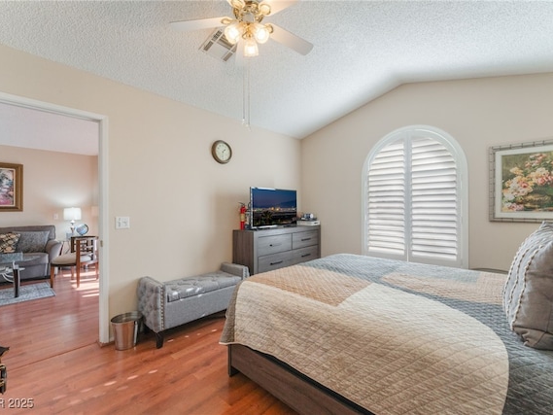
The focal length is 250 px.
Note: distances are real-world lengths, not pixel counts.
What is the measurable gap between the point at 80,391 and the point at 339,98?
394 centimetres

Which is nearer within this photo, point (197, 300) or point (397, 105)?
point (197, 300)

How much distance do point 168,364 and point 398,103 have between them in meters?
4.00

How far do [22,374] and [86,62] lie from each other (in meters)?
2.59

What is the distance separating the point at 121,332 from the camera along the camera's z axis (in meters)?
2.42

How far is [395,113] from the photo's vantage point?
3469 mm

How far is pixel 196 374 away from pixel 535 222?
11.9 feet

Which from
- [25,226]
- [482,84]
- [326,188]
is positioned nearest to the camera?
[482,84]

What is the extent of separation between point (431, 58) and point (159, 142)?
3.06 m

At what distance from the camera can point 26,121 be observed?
156 inches

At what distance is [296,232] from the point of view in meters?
3.85

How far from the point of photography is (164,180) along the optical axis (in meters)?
2.92

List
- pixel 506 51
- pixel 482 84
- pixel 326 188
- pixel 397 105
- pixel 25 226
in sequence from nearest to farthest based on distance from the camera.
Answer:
pixel 506 51 < pixel 482 84 < pixel 397 105 < pixel 326 188 < pixel 25 226

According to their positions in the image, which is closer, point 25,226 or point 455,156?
point 455,156

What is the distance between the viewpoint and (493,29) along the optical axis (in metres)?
2.00

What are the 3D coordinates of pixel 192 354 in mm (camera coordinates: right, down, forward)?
(-737, 1311, 2310)

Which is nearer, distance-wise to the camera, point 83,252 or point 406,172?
point 406,172

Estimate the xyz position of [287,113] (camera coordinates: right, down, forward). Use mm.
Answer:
(167, -1351, 3629)

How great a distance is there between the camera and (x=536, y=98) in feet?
8.30

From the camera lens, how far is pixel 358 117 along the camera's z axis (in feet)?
12.6

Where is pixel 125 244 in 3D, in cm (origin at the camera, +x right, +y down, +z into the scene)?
(-151, 37, 265)

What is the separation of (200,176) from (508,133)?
3.60 m

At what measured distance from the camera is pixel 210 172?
3.33 meters
